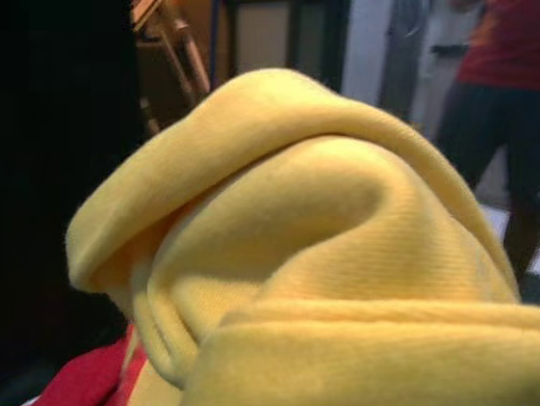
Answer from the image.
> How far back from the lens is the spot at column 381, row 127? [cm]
6.1 centimetres, roughly.
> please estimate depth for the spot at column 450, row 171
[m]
I'd estimate 0.071 metres.
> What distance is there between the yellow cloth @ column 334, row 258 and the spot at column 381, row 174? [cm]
1.4 centimetres
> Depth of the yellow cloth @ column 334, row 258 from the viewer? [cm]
5.5 centimetres.
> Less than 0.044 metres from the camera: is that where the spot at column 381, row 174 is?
no
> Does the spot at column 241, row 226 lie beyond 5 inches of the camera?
no
